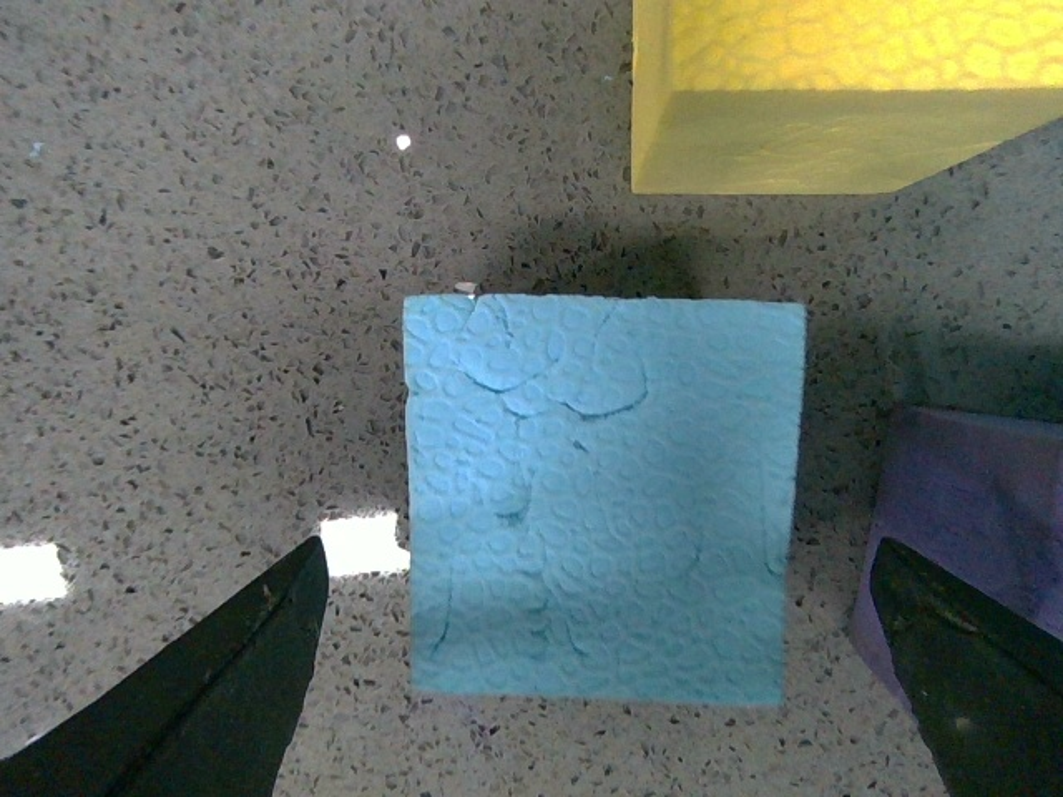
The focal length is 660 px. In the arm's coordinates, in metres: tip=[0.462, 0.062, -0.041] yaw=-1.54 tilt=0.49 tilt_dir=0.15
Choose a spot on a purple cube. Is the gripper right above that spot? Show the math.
Purple cube: pixel (972, 482)
Spot straight below the gripper: (584, 554)
Error right in the picture ≈ 0.066 m
Error up in the picture ≈ 0.010 m
Picture right, in the arm's axes = (cos(yaw), sin(yaw)) = (cos(-1.54), sin(-1.54)) = (0.031, -1.000)
Picture up, in the arm's axes = (-sin(yaw), cos(yaw)) = (1.000, 0.031)
Move = error right × picture right + error up × picture up = 0.066 × (0.031, -1.000) + 0.010 × (1.000, 0.031) = (0.012, -0.066) m
New position = tip + move = (0.462, 0.062) + (0.012, -0.066) = (0.474, -0.004) m
Length of the move = √(0.012² + (-0.066)²) = 0.067 m
Lined up (within 0.02 m)? 0.067 ≥ 0.02, so no
